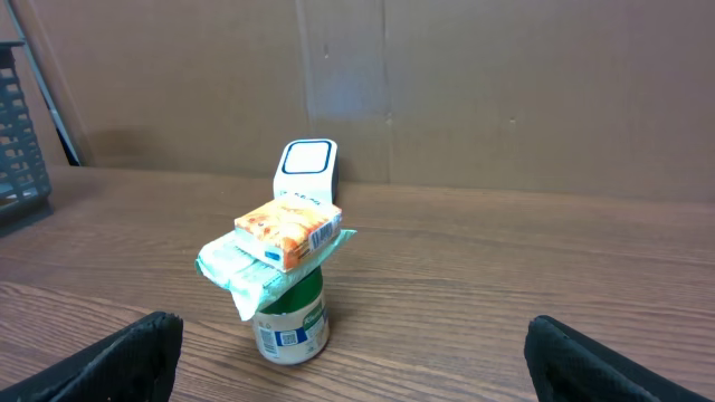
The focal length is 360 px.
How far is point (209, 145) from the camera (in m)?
0.765
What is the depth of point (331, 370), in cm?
30.4
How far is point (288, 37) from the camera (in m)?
0.607
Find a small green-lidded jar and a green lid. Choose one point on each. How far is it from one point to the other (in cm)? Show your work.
Small green-lidded jar: at (292, 331), depth: about 29.3 cm
Green lid: at (304, 292), depth: about 28.9 cm
Difference across the image: about 3.5 cm
Depth difference = 29.3 - 28.9 = 0.4 cm
Distance = sqrt(difference across the image^2 + depth difference^2) = sqrt(3.5^2 + 0.4^2) = 3.5 cm
